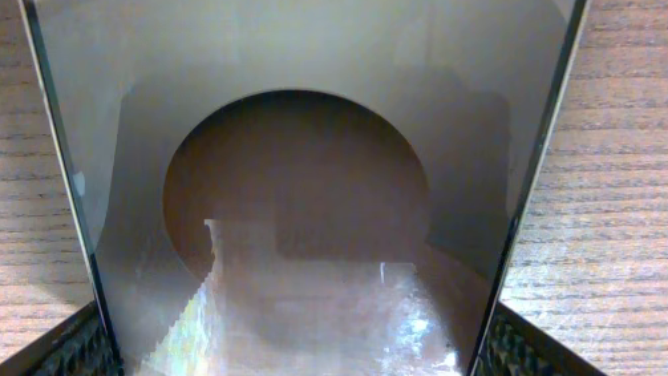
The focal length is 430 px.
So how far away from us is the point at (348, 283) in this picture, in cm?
9cm

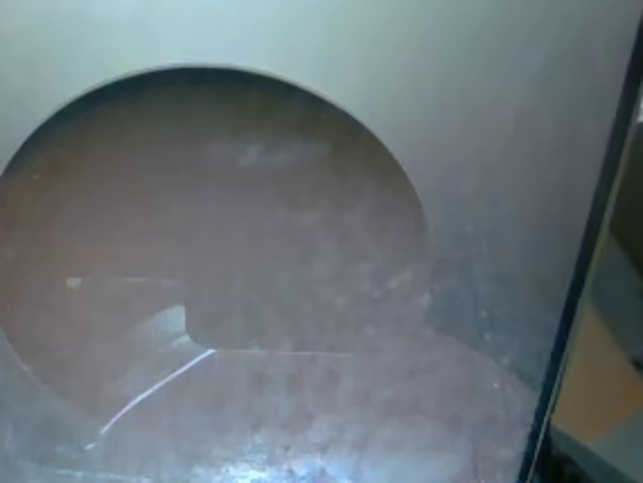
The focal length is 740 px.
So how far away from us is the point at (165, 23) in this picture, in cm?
7cm

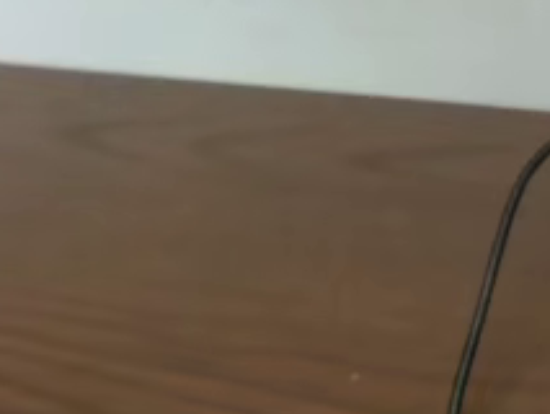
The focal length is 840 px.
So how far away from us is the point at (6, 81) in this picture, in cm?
69cm

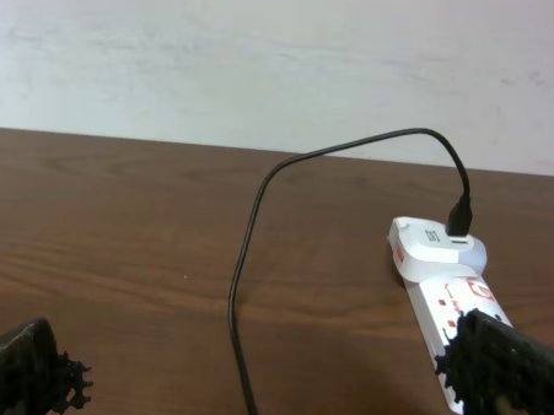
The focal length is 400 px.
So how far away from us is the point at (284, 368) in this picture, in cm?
28cm

